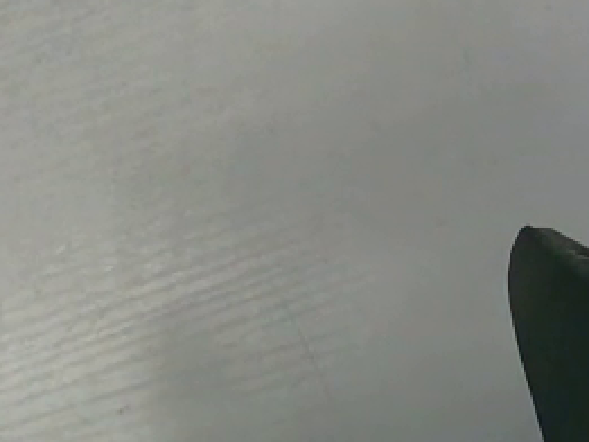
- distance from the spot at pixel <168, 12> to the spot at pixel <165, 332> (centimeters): 8.5
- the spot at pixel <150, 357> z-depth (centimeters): 21.9
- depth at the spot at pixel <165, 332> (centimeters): 22.0
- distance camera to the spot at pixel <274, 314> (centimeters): 21.9
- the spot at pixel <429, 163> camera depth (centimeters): 22.3
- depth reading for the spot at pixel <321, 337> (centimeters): 21.7
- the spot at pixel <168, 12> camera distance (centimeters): 23.6
